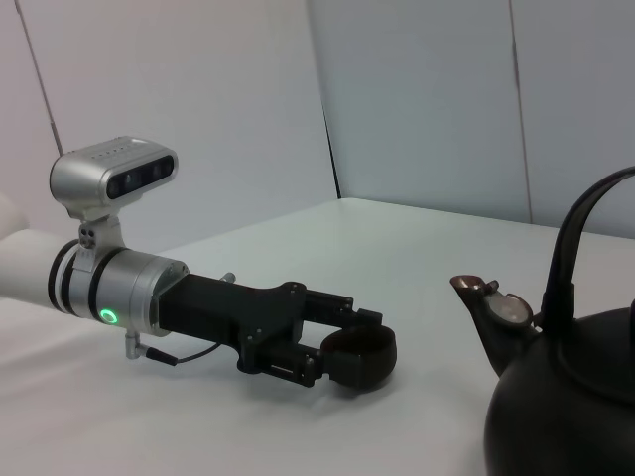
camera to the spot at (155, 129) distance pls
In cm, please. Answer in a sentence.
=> The camera is separated from the spot at (155, 129) by 82.6 cm.
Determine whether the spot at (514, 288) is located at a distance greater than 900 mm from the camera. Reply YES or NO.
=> NO
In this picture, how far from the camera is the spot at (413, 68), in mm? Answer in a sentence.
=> The estimated depth of the spot at (413, 68) from the camera is 779 mm.
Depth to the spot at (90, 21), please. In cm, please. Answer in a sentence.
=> Relative to the camera, the spot at (90, 21) sits at a depth of 76.0 cm.
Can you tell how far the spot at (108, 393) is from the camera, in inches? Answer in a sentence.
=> From the viewpoint of this photo, the spot at (108, 393) is 18.3 in away.
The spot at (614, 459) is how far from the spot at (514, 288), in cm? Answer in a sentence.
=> The distance of the spot at (514, 288) from the spot at (614, 459) is about 35.4 cm.
